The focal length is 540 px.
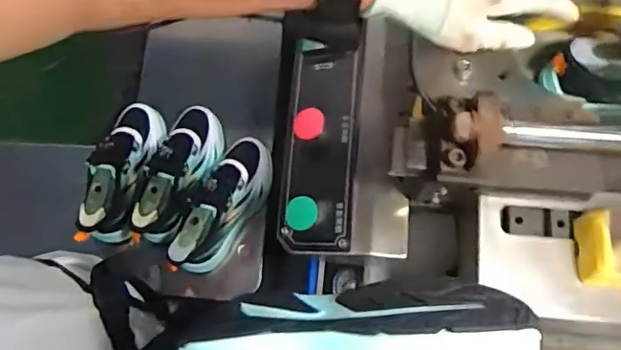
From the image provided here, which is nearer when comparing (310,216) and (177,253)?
(310,216)

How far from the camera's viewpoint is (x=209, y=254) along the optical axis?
31.42 inches

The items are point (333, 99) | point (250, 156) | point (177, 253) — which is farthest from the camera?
point (250, 156)

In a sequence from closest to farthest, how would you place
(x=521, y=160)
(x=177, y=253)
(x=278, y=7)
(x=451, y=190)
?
1. (x=278, y=7)
2. (x=521, y=160)
3. (x=451, y=190)
4. (x=177, y=253)

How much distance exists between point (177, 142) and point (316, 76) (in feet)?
0.87

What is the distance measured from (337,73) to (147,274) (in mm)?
410

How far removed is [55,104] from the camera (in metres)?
1.25

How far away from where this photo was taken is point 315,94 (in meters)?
0.69

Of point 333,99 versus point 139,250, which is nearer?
point 333,99

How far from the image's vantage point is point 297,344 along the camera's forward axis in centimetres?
31.3

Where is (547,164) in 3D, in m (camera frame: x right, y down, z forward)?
(0.221, -0.009, 0.501)

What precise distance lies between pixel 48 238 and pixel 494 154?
0.66 m

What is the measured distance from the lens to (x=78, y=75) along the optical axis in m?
1.24

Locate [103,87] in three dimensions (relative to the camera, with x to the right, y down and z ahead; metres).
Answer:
(-0.487, -0.206, 1.268)

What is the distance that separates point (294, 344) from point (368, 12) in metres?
0.27

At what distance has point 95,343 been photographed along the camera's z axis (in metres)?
0.46

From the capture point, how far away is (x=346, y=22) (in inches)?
18.68

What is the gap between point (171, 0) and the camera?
405 mm

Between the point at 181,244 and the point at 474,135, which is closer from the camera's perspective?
the point at 474,135

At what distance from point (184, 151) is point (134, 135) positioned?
8.7 centimetres

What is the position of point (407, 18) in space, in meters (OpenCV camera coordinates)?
(0.079, -0.128, 0.440)

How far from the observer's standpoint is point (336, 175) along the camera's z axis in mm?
645

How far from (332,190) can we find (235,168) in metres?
0.22
